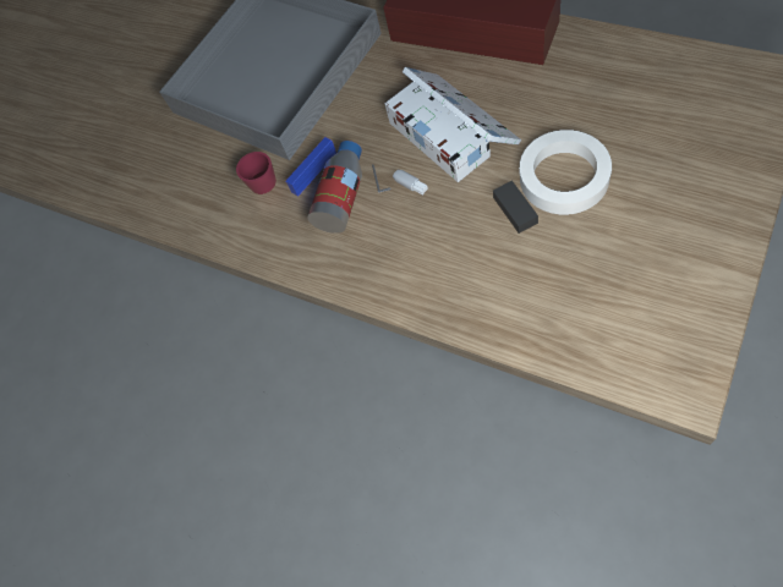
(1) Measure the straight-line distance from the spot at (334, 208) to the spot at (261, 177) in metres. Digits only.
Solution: 0.121
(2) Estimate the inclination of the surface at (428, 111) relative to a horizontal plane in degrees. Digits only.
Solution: 0
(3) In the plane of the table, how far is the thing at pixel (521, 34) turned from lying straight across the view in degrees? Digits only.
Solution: 21
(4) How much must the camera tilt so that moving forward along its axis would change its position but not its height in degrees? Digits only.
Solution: 62
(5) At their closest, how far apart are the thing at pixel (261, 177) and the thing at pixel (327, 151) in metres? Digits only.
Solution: 0.024
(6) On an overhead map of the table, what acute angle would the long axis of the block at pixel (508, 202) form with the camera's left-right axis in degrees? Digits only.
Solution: 64
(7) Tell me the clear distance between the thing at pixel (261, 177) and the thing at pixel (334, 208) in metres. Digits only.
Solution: 0.070
